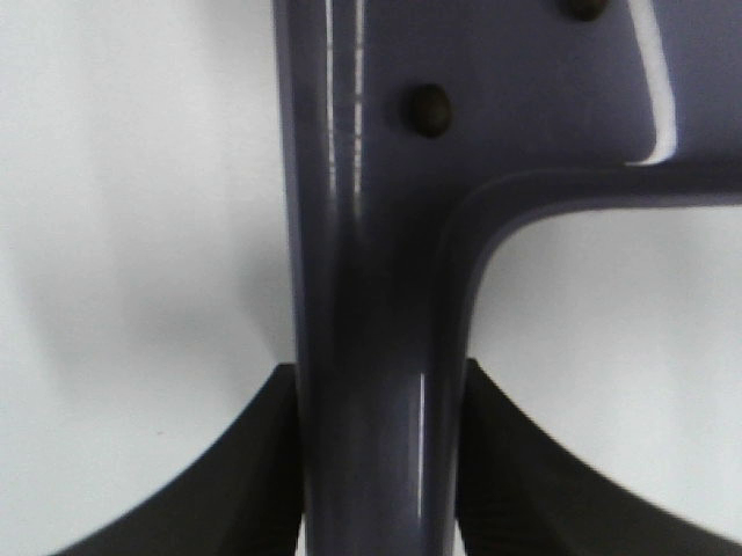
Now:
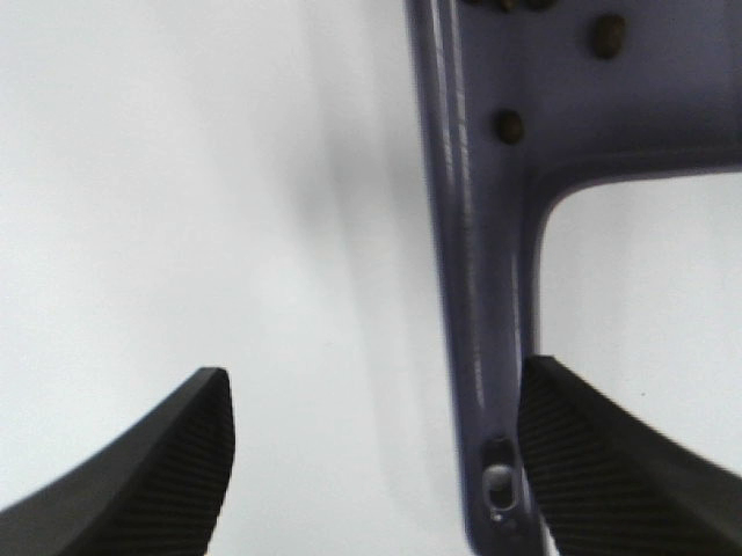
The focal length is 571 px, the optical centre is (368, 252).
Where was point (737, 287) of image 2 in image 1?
[675, 353]
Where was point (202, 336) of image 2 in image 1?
out of view
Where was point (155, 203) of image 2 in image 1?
out of view
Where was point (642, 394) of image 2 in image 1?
hidden
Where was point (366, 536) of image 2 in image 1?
out of view
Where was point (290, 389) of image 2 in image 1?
out of view
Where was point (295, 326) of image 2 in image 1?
out of view
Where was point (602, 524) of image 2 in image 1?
on the gripper
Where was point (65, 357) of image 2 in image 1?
out of view
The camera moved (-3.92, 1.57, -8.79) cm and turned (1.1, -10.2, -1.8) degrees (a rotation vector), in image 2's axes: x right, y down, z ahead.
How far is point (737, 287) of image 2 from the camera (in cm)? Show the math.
In image 1: (675, 353)
Lens distortion: small
With the camera's turn undone = (675, 353) rotated by (-1.1, 10.2, 1.8) degrees = (819, 390)
Disparity in y = 390 - 287 = 103 px
Pixels from centre = 390 - 252 = 138 px
Depth = (focal length * move down - pixels from centre * move ahead) / disparity = (571 * 1.57 - 138 * (-8.79)) / 103 = (896.47 - (-1213.02)) / 103 = 2109.49 / 103 = 20.5 cm
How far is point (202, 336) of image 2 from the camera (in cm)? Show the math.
In image 1: out of view, so can't triangulate
Depth ≈ 25.4 cm
